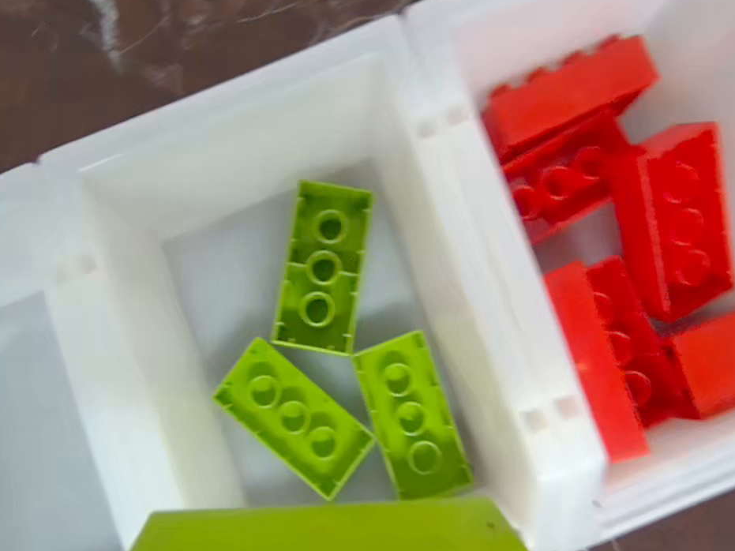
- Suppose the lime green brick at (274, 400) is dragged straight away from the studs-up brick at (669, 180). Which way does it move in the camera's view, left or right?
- left
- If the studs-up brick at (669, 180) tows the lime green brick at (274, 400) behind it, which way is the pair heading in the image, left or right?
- right
